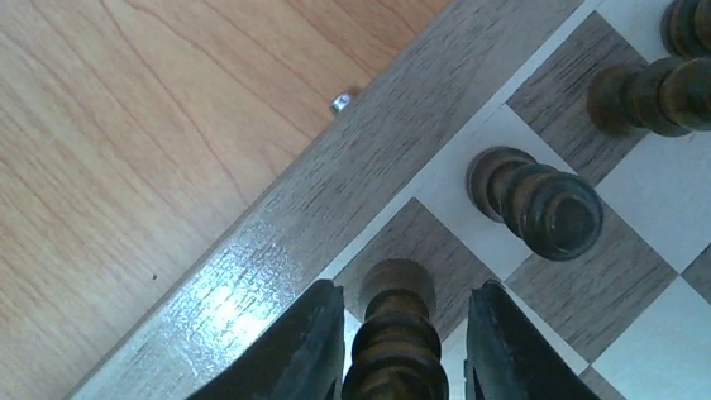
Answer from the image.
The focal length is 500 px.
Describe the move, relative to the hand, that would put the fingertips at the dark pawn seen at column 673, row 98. 4.4 cm right, 4.1 cm up, 0.8 cm forward
